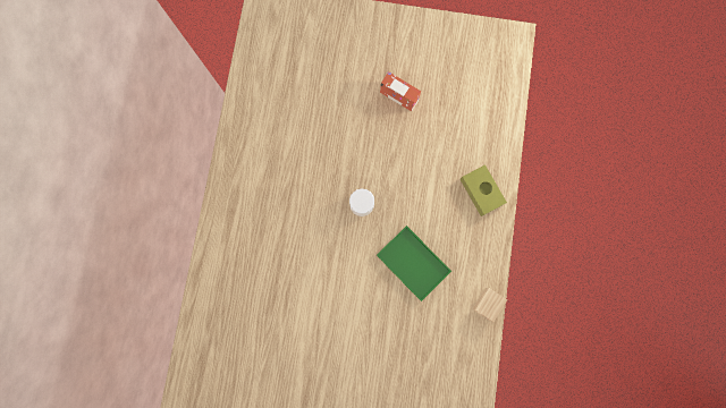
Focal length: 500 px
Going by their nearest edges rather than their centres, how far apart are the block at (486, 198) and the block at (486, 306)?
Around 12.2 centimetres.
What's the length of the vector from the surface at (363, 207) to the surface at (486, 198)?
Around 21.0 centimetres.
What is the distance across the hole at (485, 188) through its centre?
Around 2.3 centimetres.
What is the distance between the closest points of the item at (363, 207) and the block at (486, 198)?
Around 15.7 centimetres.
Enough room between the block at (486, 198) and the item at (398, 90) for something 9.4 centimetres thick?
Yes.
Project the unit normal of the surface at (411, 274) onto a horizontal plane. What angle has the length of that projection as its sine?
Around 0 deg.
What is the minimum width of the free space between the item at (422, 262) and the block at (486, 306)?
Around 6.4 centimetres.
